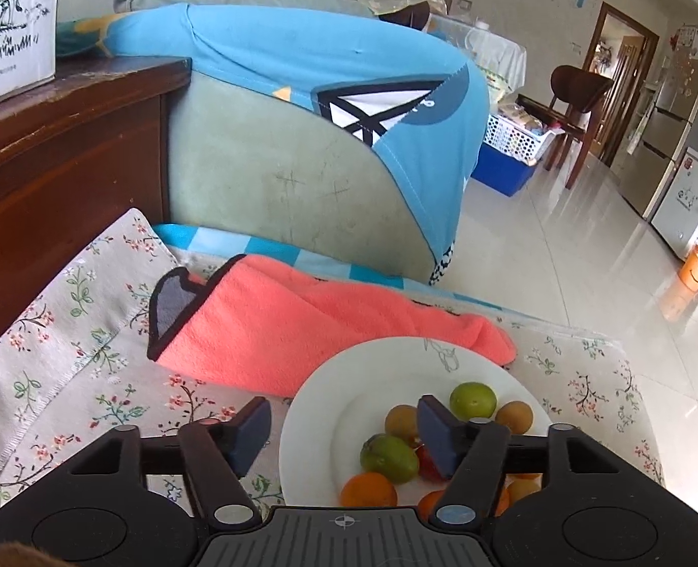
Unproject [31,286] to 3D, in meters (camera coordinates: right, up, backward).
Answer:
(-0.245, 0.004, -0.217)

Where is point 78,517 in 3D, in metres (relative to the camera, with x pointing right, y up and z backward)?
(-0.049, -0.041, -0.045)

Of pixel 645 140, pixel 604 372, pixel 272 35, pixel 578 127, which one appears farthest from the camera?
pixel 645 140

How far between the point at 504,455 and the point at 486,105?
31.7 cm

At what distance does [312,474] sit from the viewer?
194mm

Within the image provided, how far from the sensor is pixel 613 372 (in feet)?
1.10

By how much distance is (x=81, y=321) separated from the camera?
9.28 inches

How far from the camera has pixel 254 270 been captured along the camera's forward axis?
293mm

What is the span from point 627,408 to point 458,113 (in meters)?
0.33

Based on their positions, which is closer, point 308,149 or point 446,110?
point 446,110

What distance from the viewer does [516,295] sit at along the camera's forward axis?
1.02m

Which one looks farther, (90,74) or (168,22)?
(168,22)

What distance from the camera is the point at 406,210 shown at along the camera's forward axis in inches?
14.00

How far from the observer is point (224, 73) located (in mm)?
315

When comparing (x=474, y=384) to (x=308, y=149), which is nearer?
(x=474, y=384)

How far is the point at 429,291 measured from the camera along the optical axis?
386 mm

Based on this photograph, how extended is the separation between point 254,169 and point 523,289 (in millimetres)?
931

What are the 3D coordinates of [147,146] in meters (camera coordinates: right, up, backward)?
(-0.200, 0.141, -0.325)

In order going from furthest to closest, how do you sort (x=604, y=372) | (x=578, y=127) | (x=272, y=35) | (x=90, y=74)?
(x=578, y=127)
(x=604, y=372)
(x=272, y=35)
(x=90, y=74)

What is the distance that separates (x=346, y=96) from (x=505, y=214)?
1.33 meters

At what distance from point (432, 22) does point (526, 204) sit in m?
1.25

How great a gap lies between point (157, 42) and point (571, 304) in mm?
1221

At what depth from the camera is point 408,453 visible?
200mm
